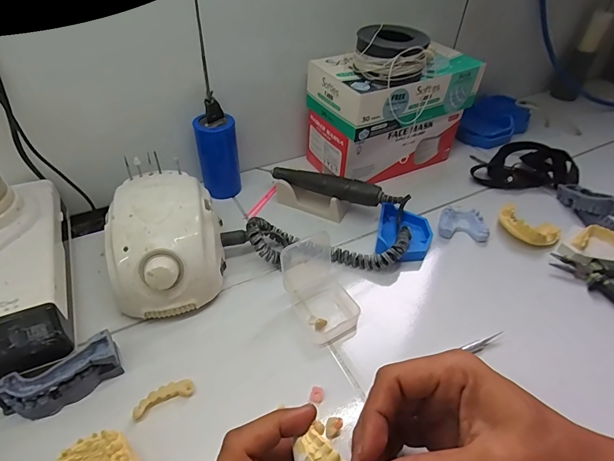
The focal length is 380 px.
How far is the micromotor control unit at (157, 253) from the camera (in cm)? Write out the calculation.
Edges: (164, 171), (164, 317)
Actual size ≈ 15.1 cm
Apparent size = 317 - 171 = 146 px
Distance from the camera = focal length × actual size / apparent size = 380 × 15.1 / 146 = 39.3 cm
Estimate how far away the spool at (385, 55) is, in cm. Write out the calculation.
Edges: (350, 59), (427, 59)
Actual size ≈ 9.1 cm
Apparent size = 427 - 350 = 77 px
Distance from the camera = focal length × actual size / apparent size = 380 × 9.1 / 77 = 44.9 cm
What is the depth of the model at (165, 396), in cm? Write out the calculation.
Edges: (132, 412), (193, 383)
Actual size ≈ 5.6 cm
Apparent size = √((193 - 132)² + (412 - 383)²) = 68 px
Distance from the camera = focal length × actual size / apparent size = 380 × 5.6 / 68 = 31.3 cm
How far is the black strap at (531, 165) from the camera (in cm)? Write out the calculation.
Edges: (470, 169), (577, 166)
Actual size ≈ 16.2 cm
Apparent size = √((577 - 470)² + (169 - 166)²) = 107 px
Distance from the camera = focal length × actual size / apparent size = 380 × 16.2 / 107 = 57.5 cm
